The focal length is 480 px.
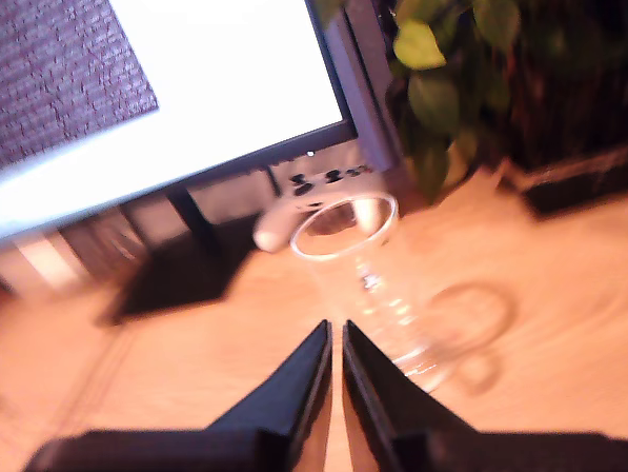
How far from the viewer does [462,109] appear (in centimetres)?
38.2

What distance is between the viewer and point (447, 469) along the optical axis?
5.2cm

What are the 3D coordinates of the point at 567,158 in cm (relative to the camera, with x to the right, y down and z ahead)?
(22.8, -7.0, 42.5)

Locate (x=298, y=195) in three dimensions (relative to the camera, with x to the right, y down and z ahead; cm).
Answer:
(-1.7, -4.5, 53.2)

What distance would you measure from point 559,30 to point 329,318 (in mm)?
275

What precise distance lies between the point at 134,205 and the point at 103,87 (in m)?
0.122

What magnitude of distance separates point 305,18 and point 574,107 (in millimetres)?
239

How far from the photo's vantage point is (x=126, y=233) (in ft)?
2.294

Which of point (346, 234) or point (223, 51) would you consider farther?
point (346, 234)

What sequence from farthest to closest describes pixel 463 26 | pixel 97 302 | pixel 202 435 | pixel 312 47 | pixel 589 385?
1. pixel 97 302
2. pixel 312 47
3. pixel 463 26
4. pixel 589 385
5. pixel 202 435

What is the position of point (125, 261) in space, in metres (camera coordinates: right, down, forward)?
(-0.274, 0.038, 0.709)

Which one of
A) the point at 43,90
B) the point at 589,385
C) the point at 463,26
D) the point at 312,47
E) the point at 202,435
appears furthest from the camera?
the point at 43,90

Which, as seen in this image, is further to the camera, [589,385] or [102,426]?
[102,426]

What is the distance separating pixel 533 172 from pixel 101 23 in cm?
37.6

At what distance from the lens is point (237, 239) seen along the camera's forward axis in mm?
596

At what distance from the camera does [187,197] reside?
0.601 metres

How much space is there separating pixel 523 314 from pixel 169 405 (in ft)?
0.903

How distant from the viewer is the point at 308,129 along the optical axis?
41.6cm

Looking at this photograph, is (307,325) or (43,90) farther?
(43,90)

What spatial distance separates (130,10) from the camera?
39.7 cm

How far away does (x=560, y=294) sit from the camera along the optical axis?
0.308m

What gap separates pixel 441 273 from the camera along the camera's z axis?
379 mm

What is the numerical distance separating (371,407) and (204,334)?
0.388 m
